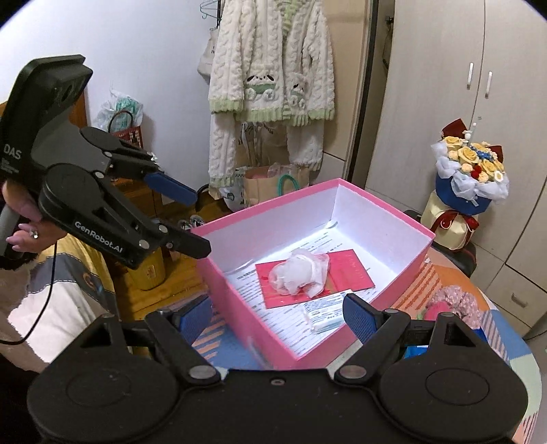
depth at the point at (x=445, y=162) (centimeters): 55.2
the point at (x=201, y=168) behind the point at (x=135, y=188) (depth) (centimeters): 58.1
deeper object, the point at (x=462, y=330) vs the point at (x=449, y=92): point at (x=449, y=92)
depth reading for the point at (x=173, y=71) (centimeters): 109.8
the point at (x=265, y=175) z-depth (centimeters): 128.3
